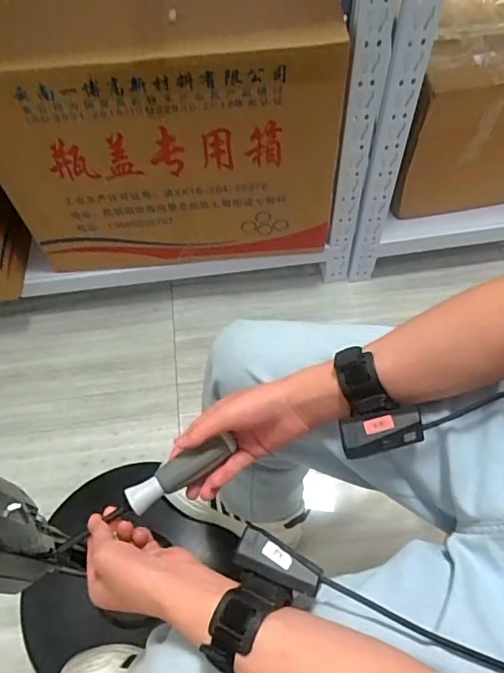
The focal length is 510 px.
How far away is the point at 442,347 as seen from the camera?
0.428m

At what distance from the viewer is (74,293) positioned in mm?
1239

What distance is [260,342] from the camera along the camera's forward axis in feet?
1.752

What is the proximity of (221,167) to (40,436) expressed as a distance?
2.202 feet

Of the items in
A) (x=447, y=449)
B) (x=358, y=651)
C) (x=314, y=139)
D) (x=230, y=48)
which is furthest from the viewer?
(x=314, y=139)

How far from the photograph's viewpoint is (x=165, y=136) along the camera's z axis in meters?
0.827

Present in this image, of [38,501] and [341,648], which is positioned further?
[38,501]

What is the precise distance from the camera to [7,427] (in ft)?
3.646

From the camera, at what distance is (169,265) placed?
1.120m

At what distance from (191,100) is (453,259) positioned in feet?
2.324

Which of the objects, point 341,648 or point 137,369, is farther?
point 137,369

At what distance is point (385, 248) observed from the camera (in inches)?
44.39

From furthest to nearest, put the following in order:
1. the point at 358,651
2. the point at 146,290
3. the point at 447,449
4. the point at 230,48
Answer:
the point at 146,290 > the point at 230,48 > the point at 447,449 > the point at 358,651

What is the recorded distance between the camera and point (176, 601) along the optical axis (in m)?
0.387

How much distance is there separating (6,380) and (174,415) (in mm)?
413

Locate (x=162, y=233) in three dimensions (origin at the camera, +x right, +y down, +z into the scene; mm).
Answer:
(-180, -207, 1035)

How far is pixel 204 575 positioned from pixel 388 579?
0.163 metres

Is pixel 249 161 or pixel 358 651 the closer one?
pixel 358 651

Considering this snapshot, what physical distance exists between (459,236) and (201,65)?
673 millimetres

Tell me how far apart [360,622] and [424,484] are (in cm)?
14.9

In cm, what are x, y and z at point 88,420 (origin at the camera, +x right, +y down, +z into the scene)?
(-35.3, 18.0, 110.3)

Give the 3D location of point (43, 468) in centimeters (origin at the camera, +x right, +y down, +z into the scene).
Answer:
(-42.6, 26.9, 104.7)

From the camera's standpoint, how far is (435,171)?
0.964 metres
